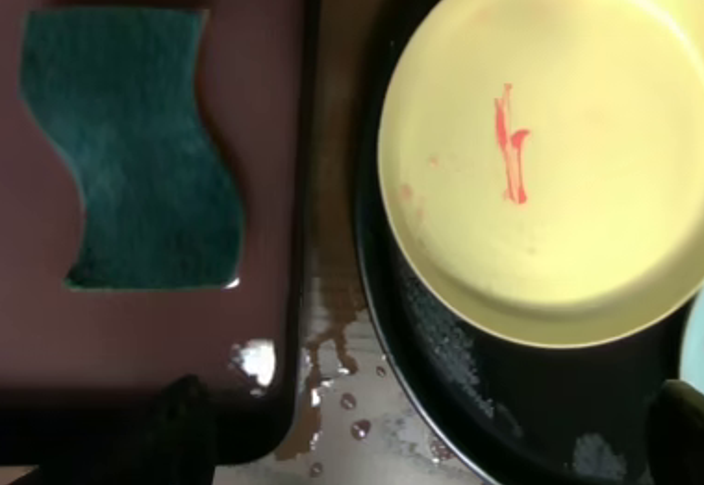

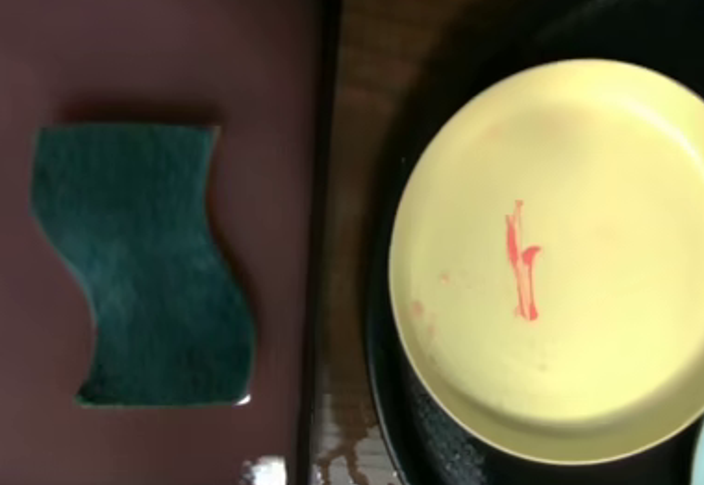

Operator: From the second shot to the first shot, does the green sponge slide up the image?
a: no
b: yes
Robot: b: yes
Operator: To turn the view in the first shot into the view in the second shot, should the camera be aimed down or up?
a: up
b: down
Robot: a: up
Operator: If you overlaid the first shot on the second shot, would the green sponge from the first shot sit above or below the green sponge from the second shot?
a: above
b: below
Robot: a: above
